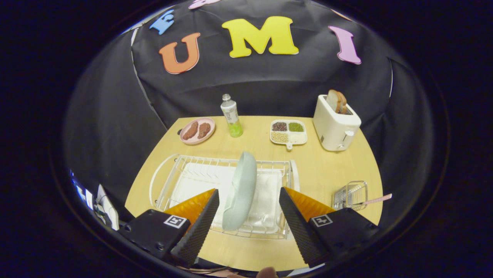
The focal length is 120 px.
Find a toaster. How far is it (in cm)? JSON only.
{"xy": [336, 126], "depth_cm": 34.5}
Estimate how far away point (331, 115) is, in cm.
35.6
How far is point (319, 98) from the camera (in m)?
0.440
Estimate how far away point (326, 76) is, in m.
0.464
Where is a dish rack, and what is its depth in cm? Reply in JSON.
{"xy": [199, 174], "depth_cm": 41.8}
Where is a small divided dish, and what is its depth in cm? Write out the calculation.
Pixel: (283, 136)
Opposite edges: (269, 134), (307, 135)
Span in pixels = sqrt((307 - 269)^2 + (135 - 134)^2) = 38 px
Actual span ≈ 16.8 cm
Distance from the camera = focal length * actual span / span in pixels = 120 * 16.8 / 38 = 53.1 cm
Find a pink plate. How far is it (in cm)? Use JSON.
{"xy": [194, 140], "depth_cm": 56.1}
